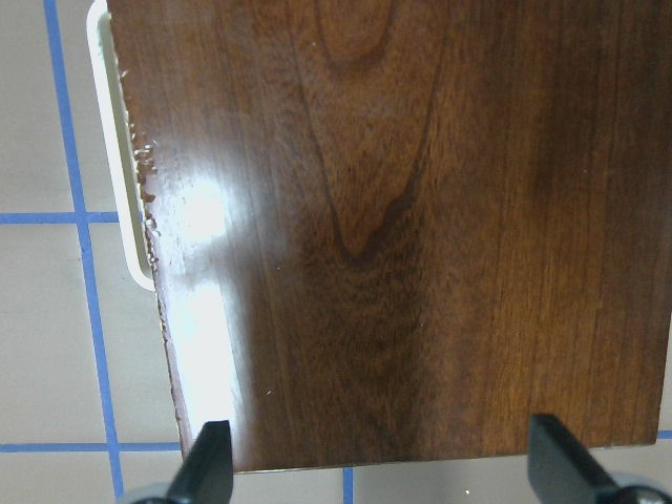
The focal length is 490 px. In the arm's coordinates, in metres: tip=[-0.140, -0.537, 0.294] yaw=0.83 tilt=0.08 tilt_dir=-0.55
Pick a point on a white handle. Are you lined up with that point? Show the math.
White handle: at (117, 158)
Where the gripper would land: (361, 332)
Gap right in the image ≈ -0.136 m
Gap up in the image ≈ 0.091 m
Image right, in the arm's axes = (cos(yaw), sin(yaw)) = (cos(0.83), sin(0.83)) = (0.675, 0.738)
Image up, in the arm's axes = (-sin(yaw), cos(yaw)) = (-0.738, 0.675)
Move = gap right × image right + gap up × image up = -0.136 × (0.675, 0.738) + 0.091 × (-0.738, 0.675) = (-0.159, -0.039) m
New position = tip + move = (-0.140, -0.537) + (-0.159, -0.039) = (-0.299, -0.576) m
Distance to move = √((-0.159)² + (-0.039)²) = 0.164 m
Lined up (within 0.02 m)? 0.164 ≥ 0.02, so no
